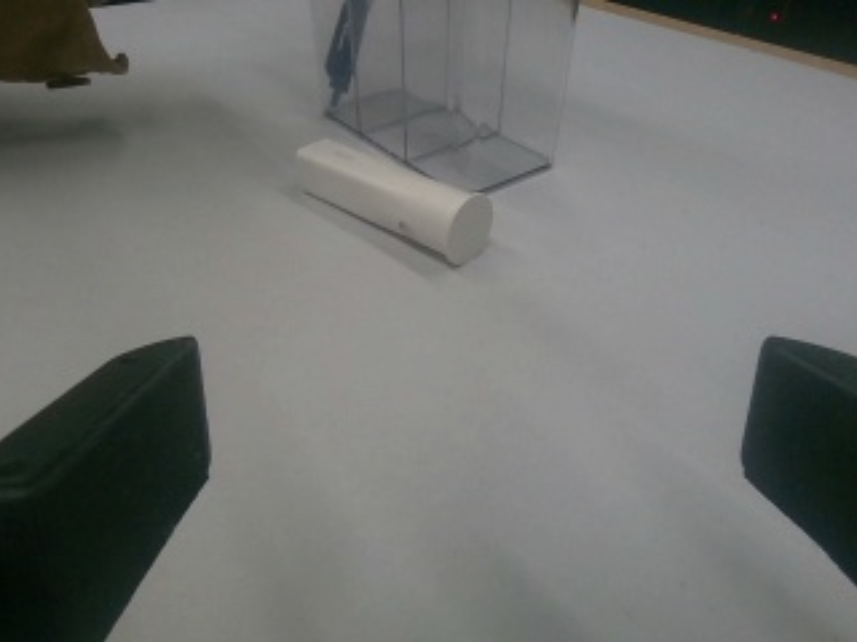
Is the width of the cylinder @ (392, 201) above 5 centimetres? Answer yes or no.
no

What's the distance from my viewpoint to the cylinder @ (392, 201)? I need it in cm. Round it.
21 centimetres

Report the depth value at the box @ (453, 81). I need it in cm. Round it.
23 centimetres

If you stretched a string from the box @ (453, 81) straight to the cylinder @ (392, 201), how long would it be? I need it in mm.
58 millimetres

